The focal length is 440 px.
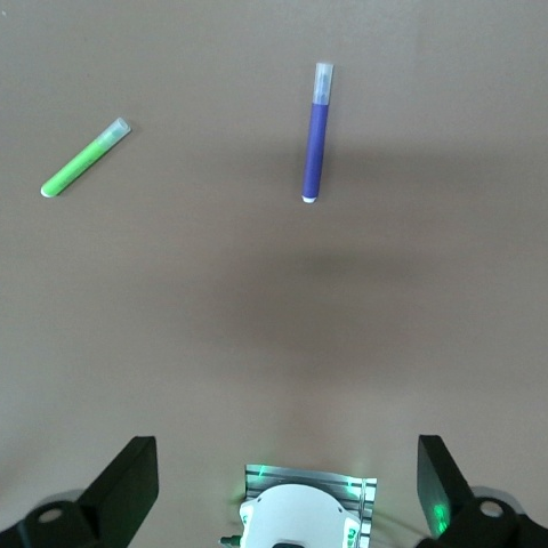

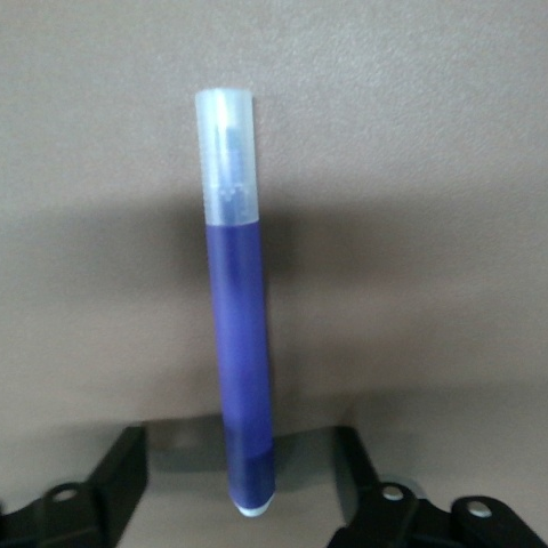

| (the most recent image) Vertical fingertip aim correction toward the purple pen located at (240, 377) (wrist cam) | up |
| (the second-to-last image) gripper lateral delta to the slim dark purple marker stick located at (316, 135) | right 1 centimetre |
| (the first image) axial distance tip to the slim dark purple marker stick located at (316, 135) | 28 centimetres |
